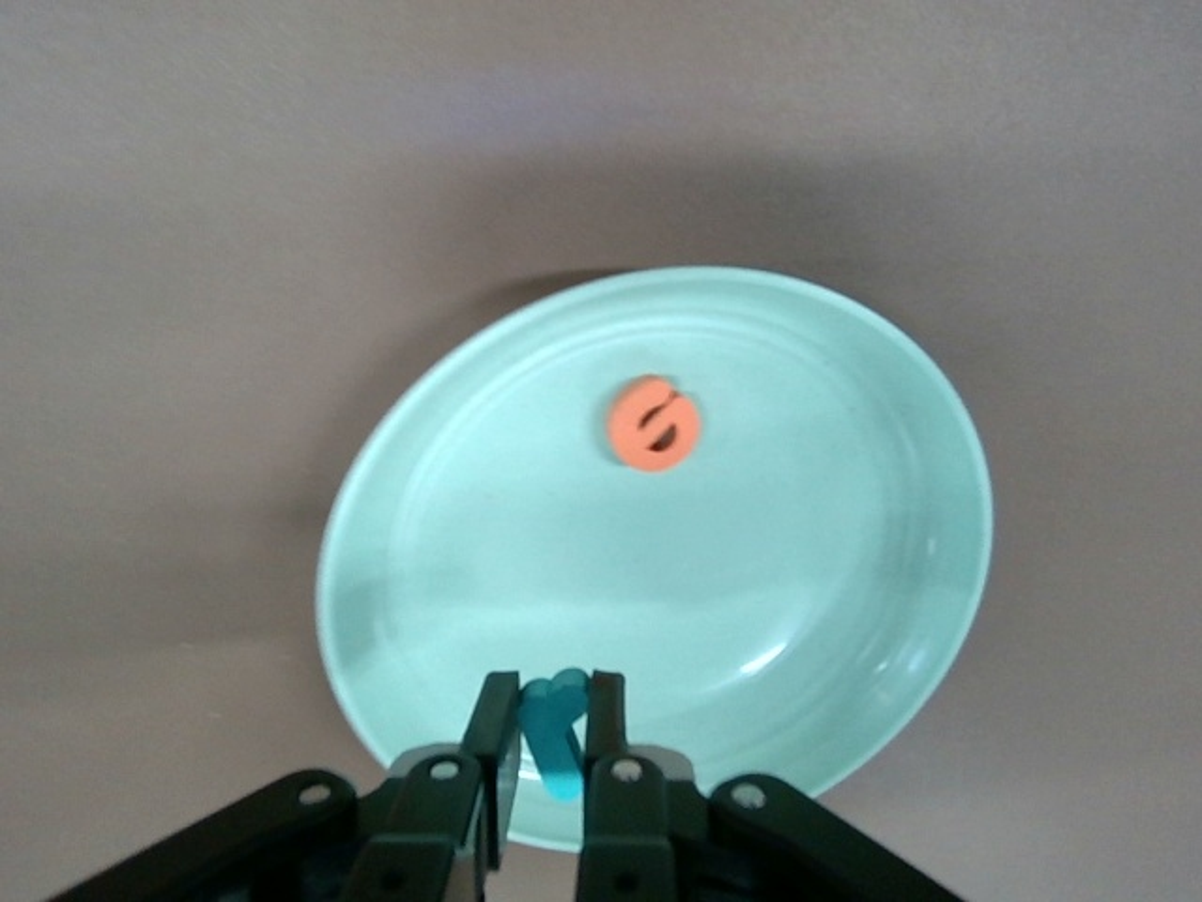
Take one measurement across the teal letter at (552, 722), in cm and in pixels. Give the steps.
Physical span ≈ 2.2 cm
Endpoints: (548, 791), (555, 674)
Apparent span = sqrt((555 - 548)^2 + (791 - 674)^2) = 117 px
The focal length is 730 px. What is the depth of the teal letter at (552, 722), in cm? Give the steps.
Depth = focal length * physical span / apparent span = 730 * 2.2 / 117 = 13.7 cm
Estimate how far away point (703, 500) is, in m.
0.224
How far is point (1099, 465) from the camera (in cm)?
24.7
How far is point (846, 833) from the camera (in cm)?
10.1
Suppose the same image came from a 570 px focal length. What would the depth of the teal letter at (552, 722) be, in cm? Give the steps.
Depth = focal length * physical span / apparent span = 570 * 2.2 / 117 = 10.7 cm
